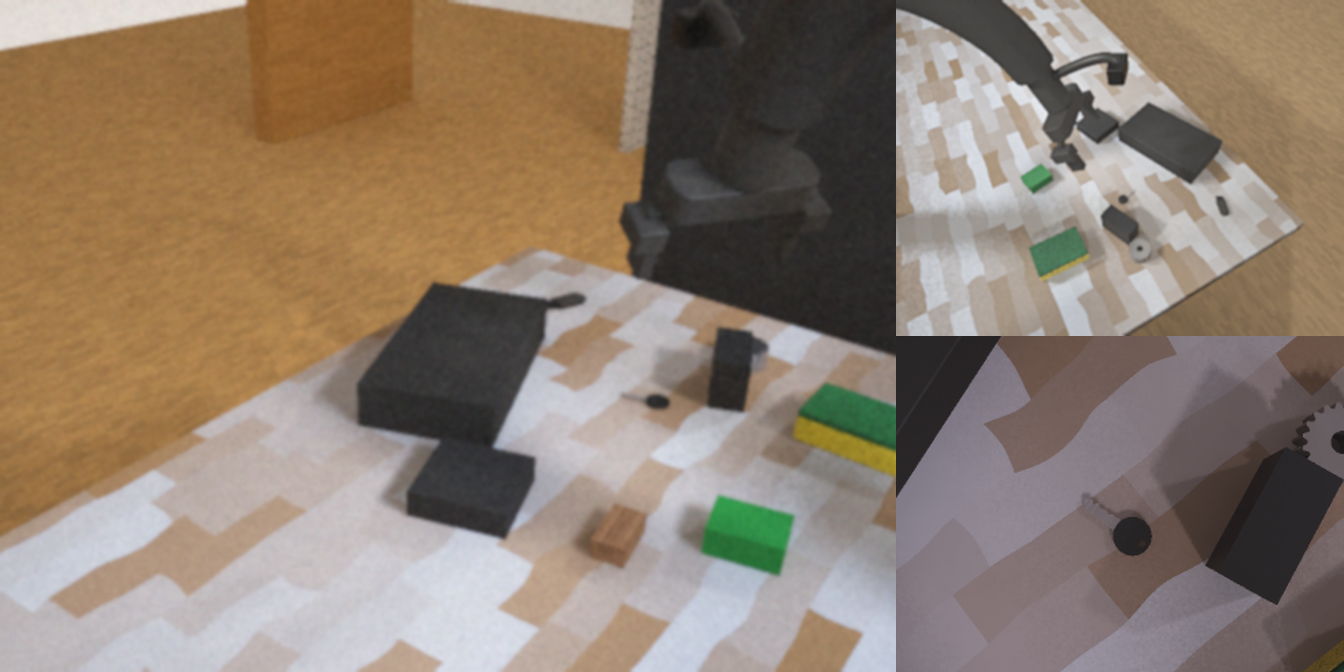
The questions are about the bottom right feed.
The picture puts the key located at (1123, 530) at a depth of 11.7 inches.
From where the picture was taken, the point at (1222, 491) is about 11.8 inches away.
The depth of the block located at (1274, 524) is 10.0 inches.
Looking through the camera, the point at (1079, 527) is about 11.8 inches away.
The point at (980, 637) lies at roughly 11.8 inches from the camera.
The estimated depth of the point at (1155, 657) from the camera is 11.7 inches.
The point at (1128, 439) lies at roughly 11.9 inches from the camera.
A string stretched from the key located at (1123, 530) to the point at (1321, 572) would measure 4.3 inches.
